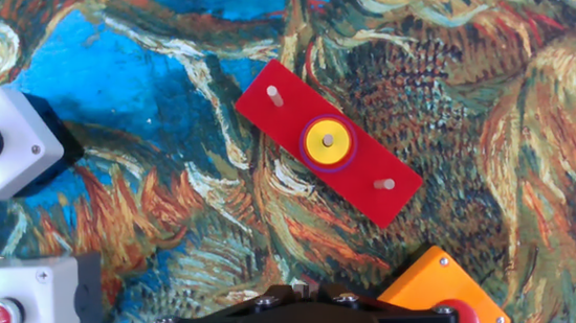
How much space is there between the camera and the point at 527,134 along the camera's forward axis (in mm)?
434

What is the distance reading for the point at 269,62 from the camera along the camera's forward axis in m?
0.443

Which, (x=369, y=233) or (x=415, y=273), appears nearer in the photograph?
(x=415, y=273)

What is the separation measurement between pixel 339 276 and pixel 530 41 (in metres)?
0.283

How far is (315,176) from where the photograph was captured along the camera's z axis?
44.8 cm

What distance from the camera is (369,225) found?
1.457ft

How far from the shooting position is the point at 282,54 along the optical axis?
45.2cm

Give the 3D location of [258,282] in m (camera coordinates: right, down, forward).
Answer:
(-0.028, 0.116, 0.451)

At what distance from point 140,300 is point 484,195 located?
341 mm

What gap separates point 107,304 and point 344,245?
0.234 metres

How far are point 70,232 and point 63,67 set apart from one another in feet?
0.521

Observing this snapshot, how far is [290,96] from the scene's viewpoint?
1.445 ft

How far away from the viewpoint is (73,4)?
467 mm

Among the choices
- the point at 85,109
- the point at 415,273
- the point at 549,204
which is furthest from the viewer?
the point at 85,109

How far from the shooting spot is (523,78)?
0.434 m

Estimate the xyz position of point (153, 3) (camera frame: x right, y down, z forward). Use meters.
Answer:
(-0.128, -0.150, 0.461)

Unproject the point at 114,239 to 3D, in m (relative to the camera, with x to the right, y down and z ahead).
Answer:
(-0.166, 0.076, 0.463)

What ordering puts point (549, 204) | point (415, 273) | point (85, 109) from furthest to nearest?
point (85, 109)
point (549, 204)
point (415, 273)

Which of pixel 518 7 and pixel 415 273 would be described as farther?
pixel 518 7

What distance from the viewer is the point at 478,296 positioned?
0.372 meters

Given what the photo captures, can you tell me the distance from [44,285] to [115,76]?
199 mm

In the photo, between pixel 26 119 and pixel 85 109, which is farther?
pixel 85 109

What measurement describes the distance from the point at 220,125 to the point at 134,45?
0.368 feet
